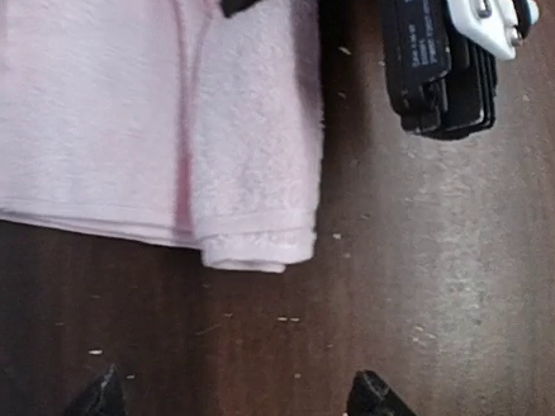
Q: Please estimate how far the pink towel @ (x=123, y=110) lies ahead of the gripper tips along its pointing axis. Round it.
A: Approximately 5 inches.
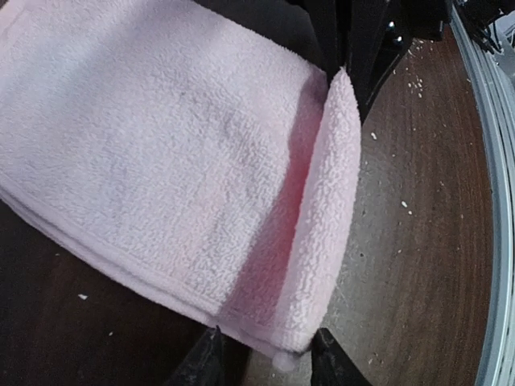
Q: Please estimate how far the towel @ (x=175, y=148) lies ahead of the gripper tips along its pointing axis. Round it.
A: Approximately 2 inches.
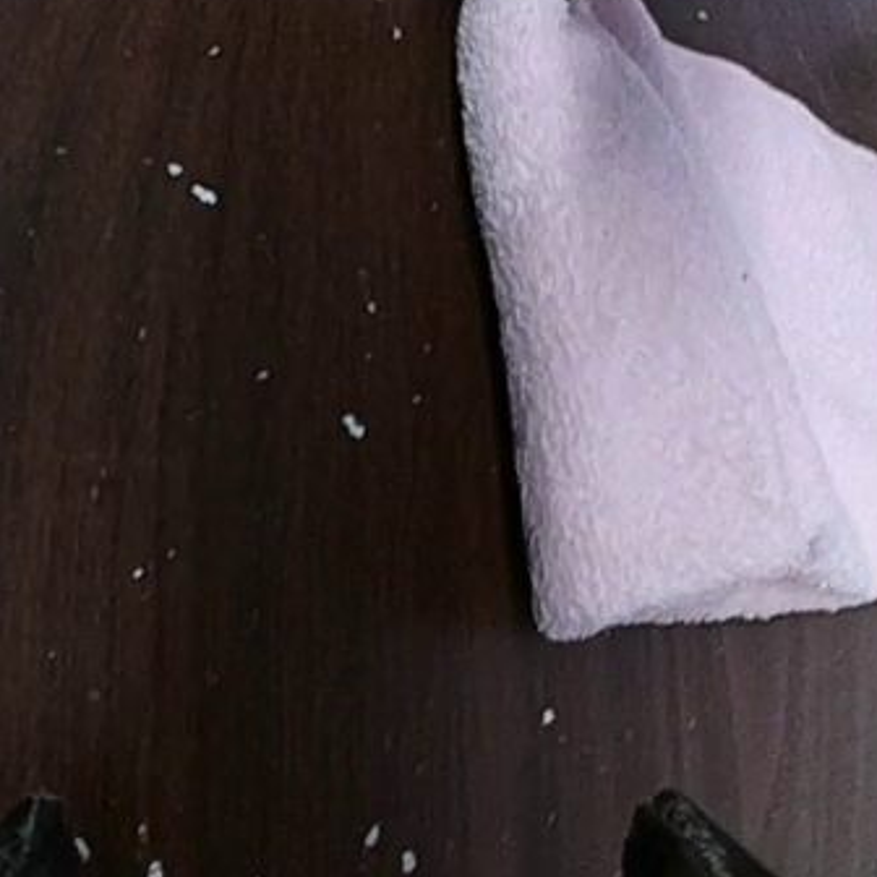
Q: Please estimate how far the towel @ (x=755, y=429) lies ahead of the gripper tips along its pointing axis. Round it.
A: Approximately 3 inches.
